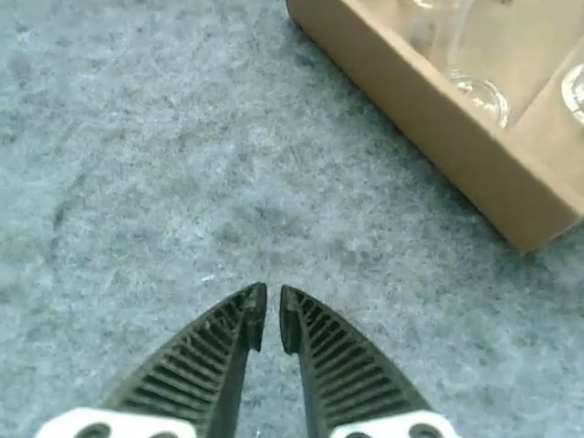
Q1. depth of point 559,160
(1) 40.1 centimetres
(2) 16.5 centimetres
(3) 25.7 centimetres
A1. (2) 16.5 centimetres

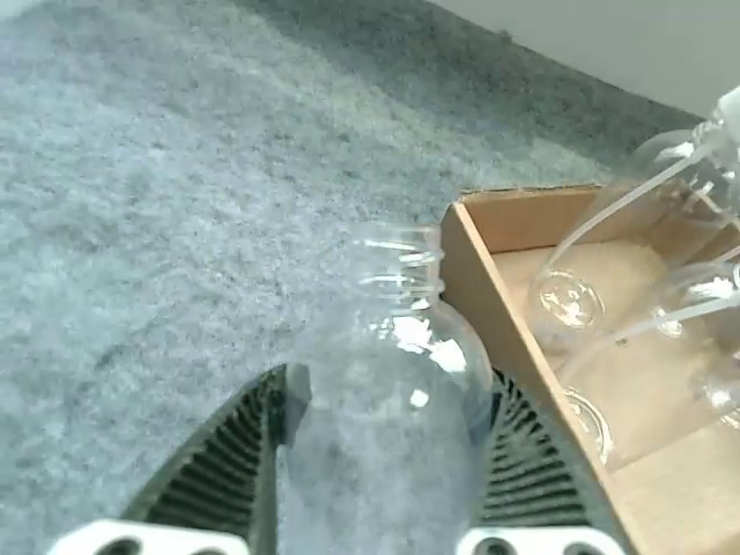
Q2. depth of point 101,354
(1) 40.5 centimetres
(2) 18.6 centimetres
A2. (2) 18.6 centimetres

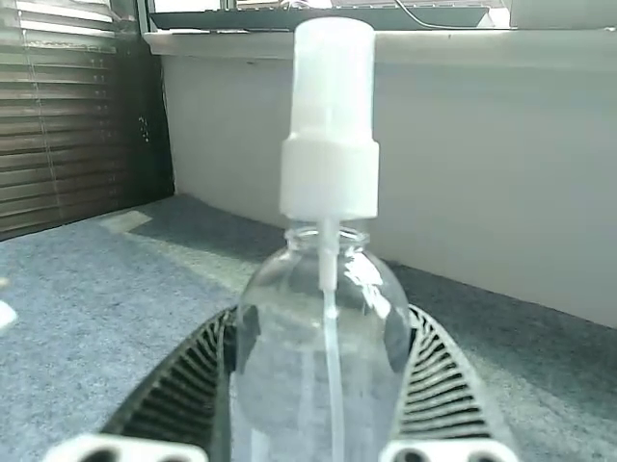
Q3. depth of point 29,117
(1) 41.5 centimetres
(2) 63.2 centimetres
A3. (2) 63.2 centimetres

